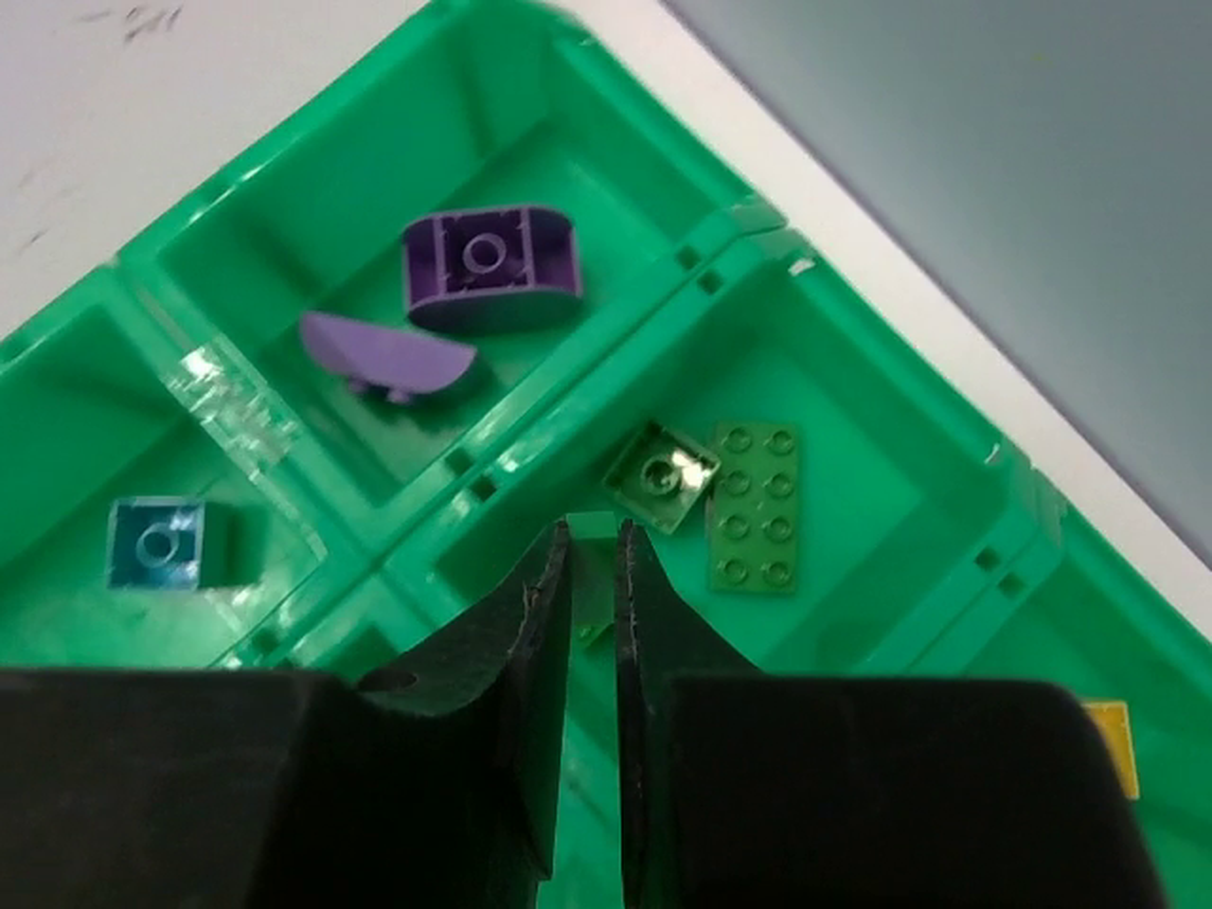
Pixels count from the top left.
Prompt: Which way should the small blue brick at [165, 540] slide to get farther from the centre of the photo, right or left?
(A) right (B) left
Response: (B) left

Prompt: Which way in the image would the small blue brick at [165, 540] need to slide to cover the small green brick at [754, 502], right or left?
(A) left (B) right
Response: (B) right

